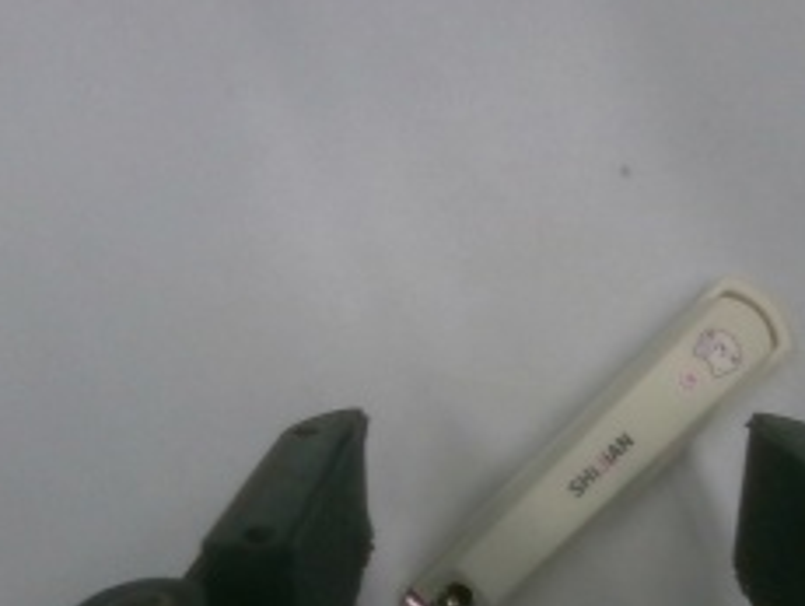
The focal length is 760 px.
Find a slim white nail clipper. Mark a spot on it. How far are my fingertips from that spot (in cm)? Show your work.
Where the fingertips would meet: at (545, 457), depth ≈ 11.2 cm
Slim white nail clipper: at (726, 341), depth ≈ 11.6 cm
Ahead = object depth - fingertip depth = 11.6 - 11.2 = 0.4 cm
Right of the fingertips ≈ 2.8 cm
Down from the fingertips ≈ -1.7 cm
Distance = √(ahead² + right² + down²) = √(0.4² + 2.8² + (-1.7)²) = 3.3 cm
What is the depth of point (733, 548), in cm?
11.8
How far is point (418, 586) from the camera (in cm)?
11.2
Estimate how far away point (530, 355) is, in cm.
12.1
